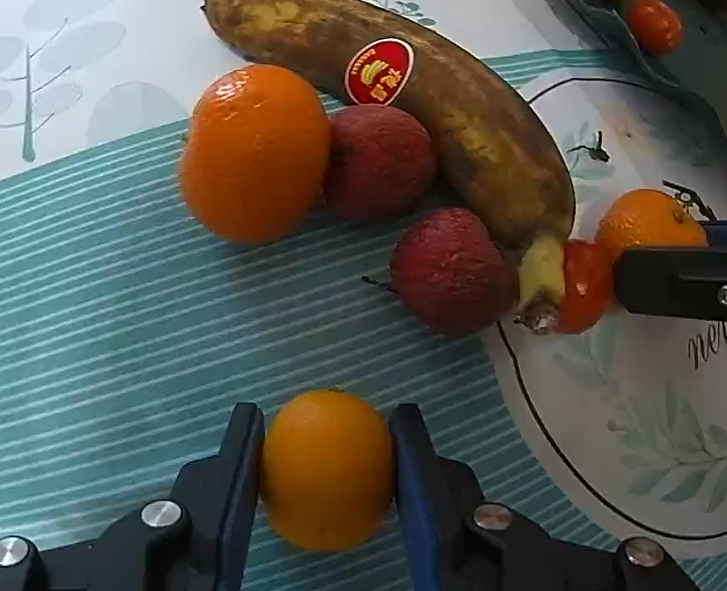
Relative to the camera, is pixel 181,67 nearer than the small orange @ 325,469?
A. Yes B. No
B
